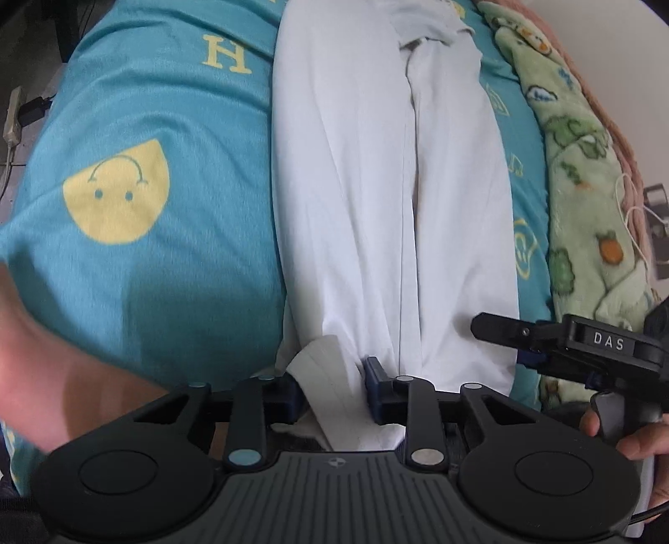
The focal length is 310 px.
[INFO] the point at (407, 313) depth estimate (cm): 18
[INFO] depth to the point at (486, 170) (cm): 27
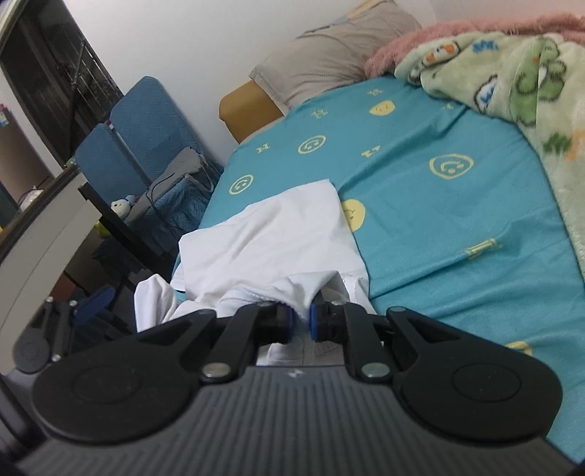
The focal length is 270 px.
[INFO] the point at (150, 81) depth estimate (cm): 105
[INFO] depth to the point at (151, 45) (cm): 95
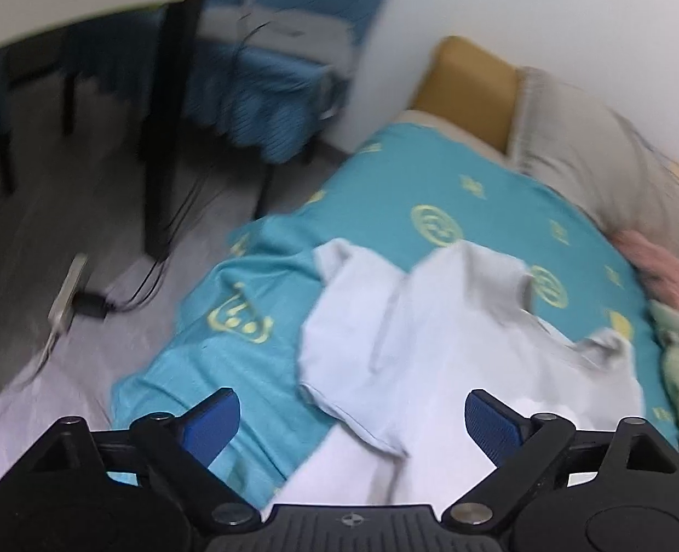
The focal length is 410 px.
[INFO] the point at (179, 403) depth estimate (cm): 29
[INFO] depth to the point at (283, 76) (cm): 75
